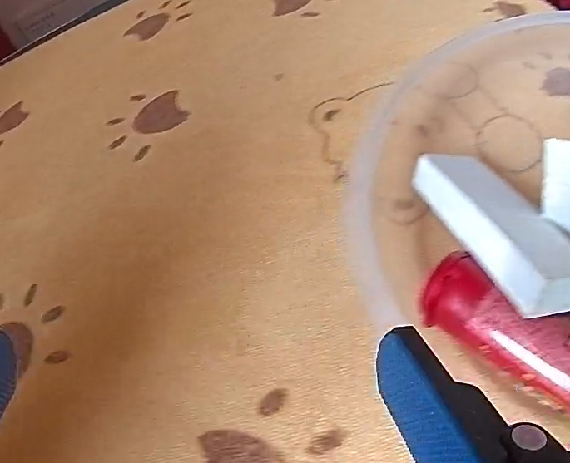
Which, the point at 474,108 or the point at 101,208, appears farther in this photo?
the point at 101,208

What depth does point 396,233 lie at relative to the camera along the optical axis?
0.730ft

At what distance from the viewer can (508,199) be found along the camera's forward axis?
7.05 inches

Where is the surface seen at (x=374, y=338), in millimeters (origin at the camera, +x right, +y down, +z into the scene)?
(36, 42, 197)

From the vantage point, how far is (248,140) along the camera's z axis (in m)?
0.285

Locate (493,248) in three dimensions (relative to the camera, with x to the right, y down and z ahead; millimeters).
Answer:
(71, 7, 165)

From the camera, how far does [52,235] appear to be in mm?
282

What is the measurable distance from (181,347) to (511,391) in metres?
0.136

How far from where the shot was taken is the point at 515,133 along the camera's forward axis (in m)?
0.235

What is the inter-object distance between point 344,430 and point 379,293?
0.174 feet

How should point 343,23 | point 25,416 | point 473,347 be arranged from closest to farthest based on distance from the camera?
point 473,347, point 25,416, point 343,23

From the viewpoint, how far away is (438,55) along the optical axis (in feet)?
0.762

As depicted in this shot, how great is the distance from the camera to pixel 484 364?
0.177 m

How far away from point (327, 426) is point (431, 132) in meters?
0.151

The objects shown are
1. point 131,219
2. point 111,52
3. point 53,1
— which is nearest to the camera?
point 131,219

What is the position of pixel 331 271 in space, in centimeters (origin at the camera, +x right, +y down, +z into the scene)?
(2.0, 1.7, 22.0)

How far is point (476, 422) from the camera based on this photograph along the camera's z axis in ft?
0.274

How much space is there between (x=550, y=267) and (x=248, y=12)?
1.022ft

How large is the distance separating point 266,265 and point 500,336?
113mm

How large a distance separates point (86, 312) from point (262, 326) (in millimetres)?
93

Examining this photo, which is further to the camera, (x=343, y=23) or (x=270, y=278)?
(x=343, y=23)

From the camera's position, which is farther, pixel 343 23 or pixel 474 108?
pixel 343 23

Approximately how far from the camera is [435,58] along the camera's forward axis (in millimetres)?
231
